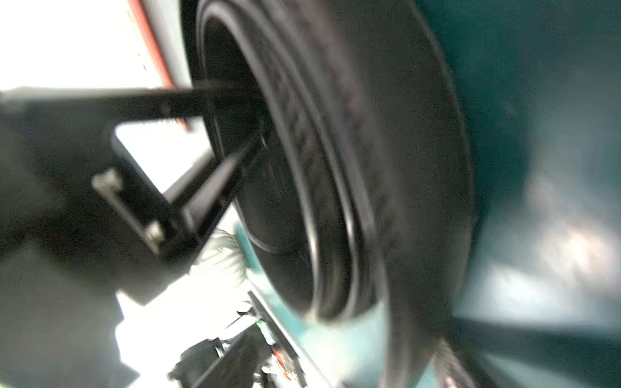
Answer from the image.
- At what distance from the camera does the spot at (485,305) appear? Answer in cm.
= 7.5
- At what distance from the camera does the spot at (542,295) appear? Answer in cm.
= 6.0
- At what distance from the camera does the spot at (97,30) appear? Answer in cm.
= 50.5
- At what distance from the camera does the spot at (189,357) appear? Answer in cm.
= 36.3
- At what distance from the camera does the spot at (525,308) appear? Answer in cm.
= 6.5
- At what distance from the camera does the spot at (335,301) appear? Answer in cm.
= 7.8
